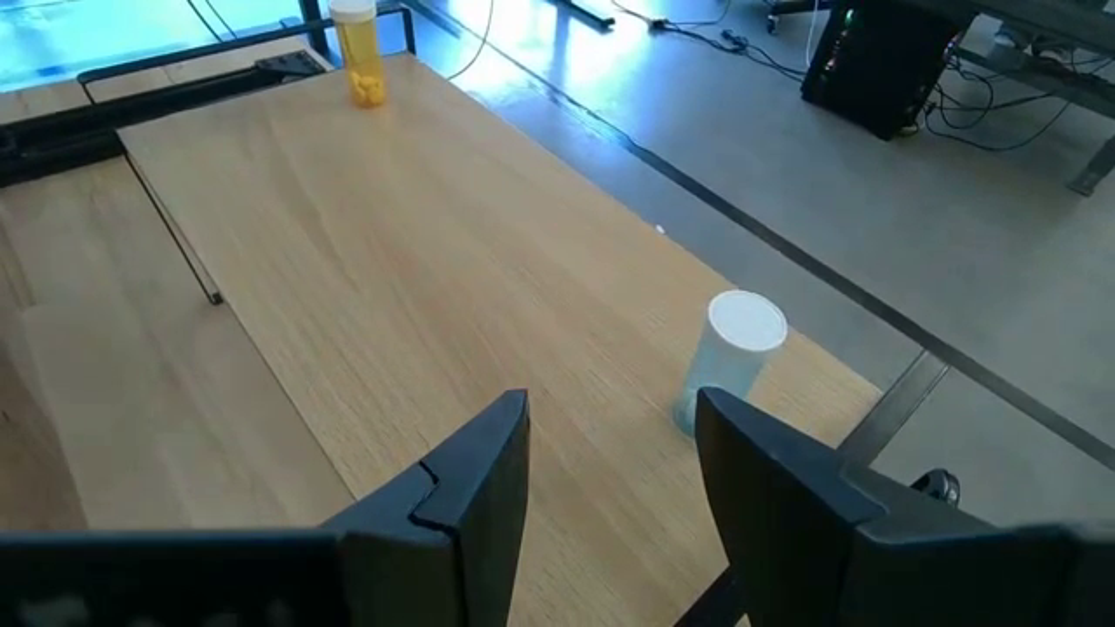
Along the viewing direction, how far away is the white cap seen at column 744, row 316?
about 18.4 centimeters
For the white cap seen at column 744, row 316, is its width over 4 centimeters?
no
